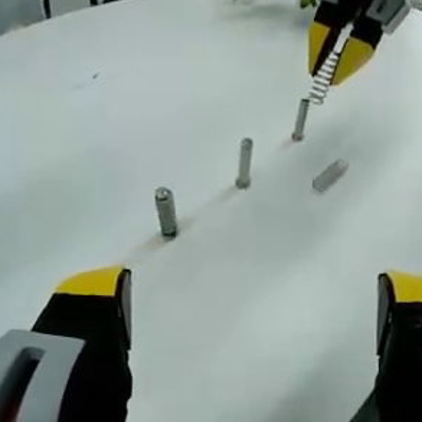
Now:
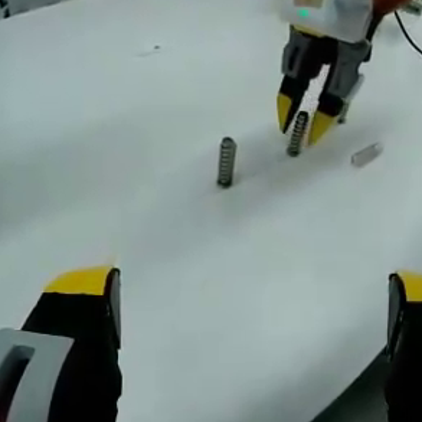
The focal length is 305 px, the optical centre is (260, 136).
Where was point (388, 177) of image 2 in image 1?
[356, 198]
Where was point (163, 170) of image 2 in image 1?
[103, 224]
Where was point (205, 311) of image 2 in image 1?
[164, 383]
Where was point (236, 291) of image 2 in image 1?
[195, 359]
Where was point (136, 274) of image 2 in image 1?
hidden
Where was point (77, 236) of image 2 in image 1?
[24, 308]
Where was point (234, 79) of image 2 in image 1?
[176, 104]
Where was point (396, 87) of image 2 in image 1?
[357, 88]
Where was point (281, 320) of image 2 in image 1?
[248, 385]
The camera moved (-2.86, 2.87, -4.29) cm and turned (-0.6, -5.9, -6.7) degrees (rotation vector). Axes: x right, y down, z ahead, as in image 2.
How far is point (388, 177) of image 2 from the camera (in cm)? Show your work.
Match in image 1: (356, 198)
Lens distortion: too large to triangulate
Estimated depth ≈ 35.5 cm
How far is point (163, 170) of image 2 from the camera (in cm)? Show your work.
Match in image 1: (103, 224)
Lens distortion: too large to triangulate
Estimated depth ≈ 31.8 cm
